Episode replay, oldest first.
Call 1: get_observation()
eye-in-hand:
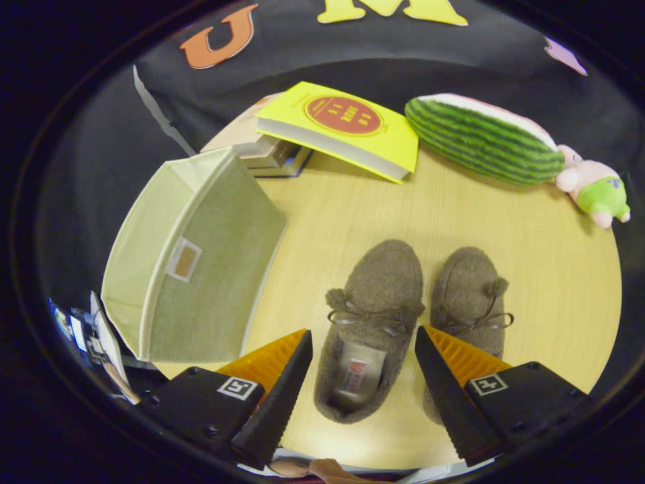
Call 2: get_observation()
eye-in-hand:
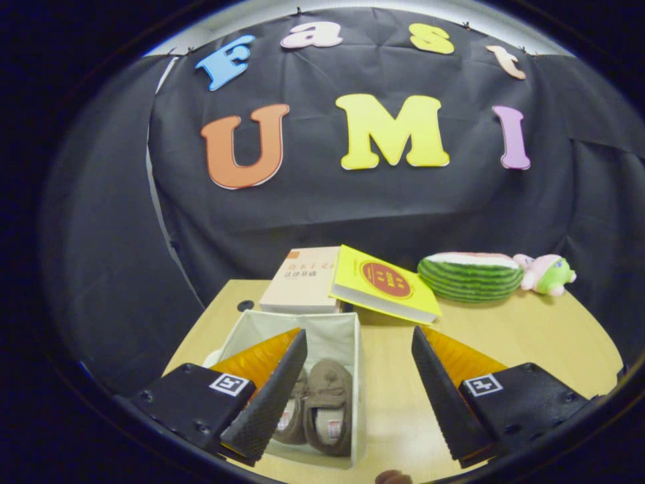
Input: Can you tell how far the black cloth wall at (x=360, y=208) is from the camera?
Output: about 69.6 centimetres
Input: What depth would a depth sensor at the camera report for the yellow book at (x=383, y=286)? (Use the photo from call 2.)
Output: about 45.8 centimetres
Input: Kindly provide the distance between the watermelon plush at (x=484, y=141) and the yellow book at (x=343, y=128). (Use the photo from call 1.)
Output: about 22.0 centimetres
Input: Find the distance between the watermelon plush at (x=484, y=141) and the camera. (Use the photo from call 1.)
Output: about 22.4 centimetres
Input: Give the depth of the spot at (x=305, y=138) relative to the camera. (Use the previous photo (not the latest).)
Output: about 30.8 centimetres
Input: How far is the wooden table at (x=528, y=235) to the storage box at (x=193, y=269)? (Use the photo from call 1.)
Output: about 45.4 centimetres
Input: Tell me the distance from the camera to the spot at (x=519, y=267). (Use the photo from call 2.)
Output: about 39.5 centimetres
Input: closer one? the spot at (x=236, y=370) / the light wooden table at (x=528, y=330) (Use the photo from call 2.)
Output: the spot at (x=236, y=370)
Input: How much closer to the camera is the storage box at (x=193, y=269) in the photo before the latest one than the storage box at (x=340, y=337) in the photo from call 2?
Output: 11.8 centimetres
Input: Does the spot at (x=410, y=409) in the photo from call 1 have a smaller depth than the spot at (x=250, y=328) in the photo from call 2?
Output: yes
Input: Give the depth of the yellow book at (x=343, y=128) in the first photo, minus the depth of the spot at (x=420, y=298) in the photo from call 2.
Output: -15.4 centimetres
